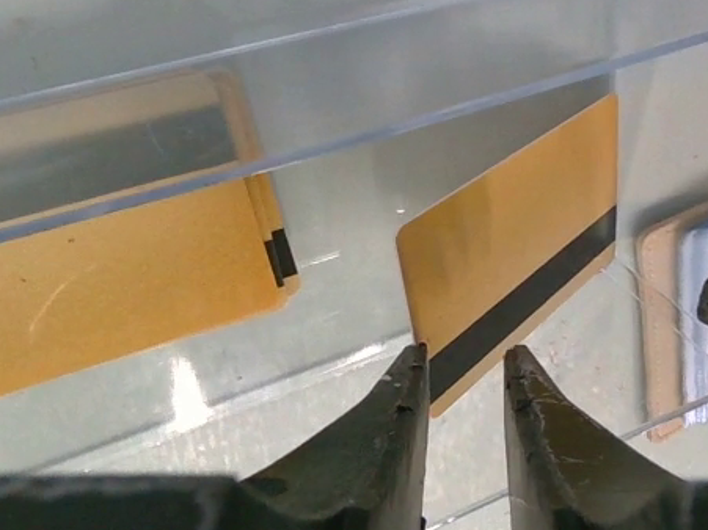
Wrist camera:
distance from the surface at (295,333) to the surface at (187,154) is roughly 5.7 cm
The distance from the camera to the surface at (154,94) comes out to 14.7 cm.
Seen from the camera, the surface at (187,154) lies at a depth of 15.3 cm.
